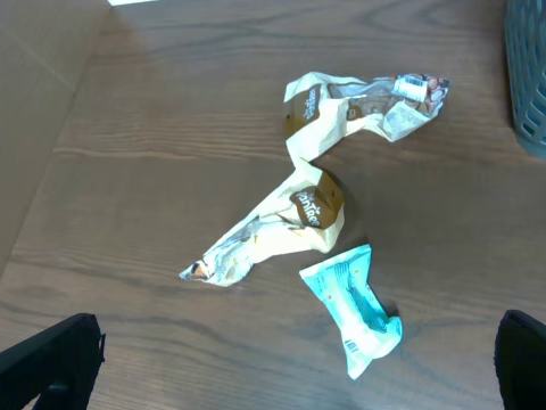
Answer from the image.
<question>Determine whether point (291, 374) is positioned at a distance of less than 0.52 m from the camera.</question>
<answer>Yes.</answer>
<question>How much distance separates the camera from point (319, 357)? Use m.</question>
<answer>Approximately 0.415 m.</answer>
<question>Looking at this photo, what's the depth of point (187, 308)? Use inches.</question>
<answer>About 18.9 in.</answer>
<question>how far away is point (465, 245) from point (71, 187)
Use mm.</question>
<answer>Approximately 589 mm.</answer>
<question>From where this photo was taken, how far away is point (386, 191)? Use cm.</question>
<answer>About 46.1 cm.</answer>
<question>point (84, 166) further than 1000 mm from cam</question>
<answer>No.</answer>
